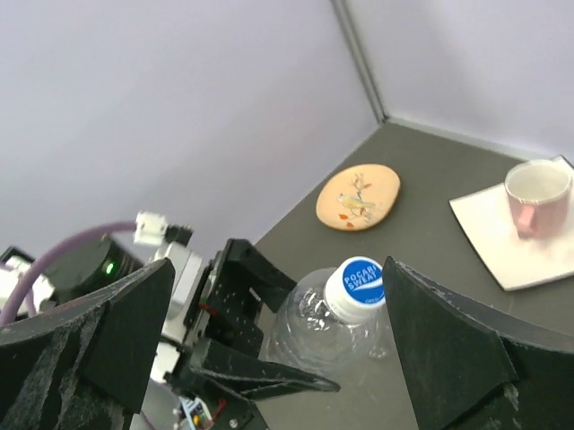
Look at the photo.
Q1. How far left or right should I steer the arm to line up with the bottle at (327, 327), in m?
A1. right 0.029

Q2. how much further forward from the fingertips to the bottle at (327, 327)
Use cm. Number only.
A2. 0.9

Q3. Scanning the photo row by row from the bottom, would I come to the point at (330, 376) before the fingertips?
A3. yes

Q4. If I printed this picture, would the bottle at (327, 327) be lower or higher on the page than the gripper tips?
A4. lower

